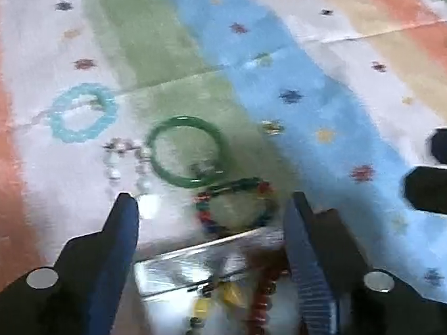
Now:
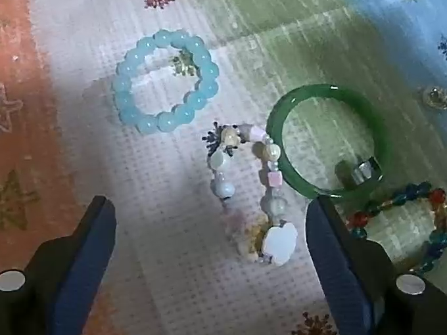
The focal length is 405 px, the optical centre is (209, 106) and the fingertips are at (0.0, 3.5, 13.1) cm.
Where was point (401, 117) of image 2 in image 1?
[242, 138]
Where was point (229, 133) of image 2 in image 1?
[120, 143]
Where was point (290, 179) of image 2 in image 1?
[158, 171]
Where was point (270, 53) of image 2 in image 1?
[153, 99]
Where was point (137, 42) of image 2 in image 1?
[68, 89]
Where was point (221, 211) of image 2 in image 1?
[111, 187]
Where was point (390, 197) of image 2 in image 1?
[227, 185]
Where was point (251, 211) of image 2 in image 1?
[130, 188]
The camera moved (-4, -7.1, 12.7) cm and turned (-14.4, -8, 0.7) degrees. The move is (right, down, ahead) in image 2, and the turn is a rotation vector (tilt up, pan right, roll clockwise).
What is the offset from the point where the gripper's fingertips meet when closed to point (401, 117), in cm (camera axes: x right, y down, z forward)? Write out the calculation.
In image 1: (242, 138)
Lens distortion: too large to triangulate
Depth ≈ 24.0 cm
Right of the camera ≈ 12.4 cm
Down from the camera ≈ 0.7 cm
From the fingertips = (right, down, depth) - fingertips = (12.4, 0.7, 24.0) - (0.0, 3.5, 13.1) = (12.4, -2.8, 10.9) cm
Is that point where the fingertips would close? no
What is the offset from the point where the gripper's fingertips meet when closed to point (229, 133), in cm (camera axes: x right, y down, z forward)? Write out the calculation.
In image 1: (120, 143)
Lens distortion: small
With the camera's turn undone = (120, 143) rotated by (14.4, 8, -0.7) degrees = (177, 41)
Disparity in y = 41 - 133 = -92 px
Pixels from centre = 41 - 106 = -65 px
Depth = (focal length · move down - pixels from centre · move ahead) / disparity = (405 · (-7.1) - (-65) · 12.7) / (-92) = (-2875.5 - (-825.5)) / (-92) = -2050 / (-92) = 22.3 cm
Right of the camera = (x - centre x) · depth / focal length = (229 - 209) · 22.3 / 405 = 1.1 cm
Down from the camera = (y - centre y) · depth / focal length = (133 - 106) · 22.3 / 405 = 1.5 cm
From the fingertips = (right, down, depth) - fingertips = (1.1, 1.5, 22.3) - (0.0, 3.5, 13.1) = (1.1, -2.0, 9.2) cm
Is that point where the fingertips would close? no
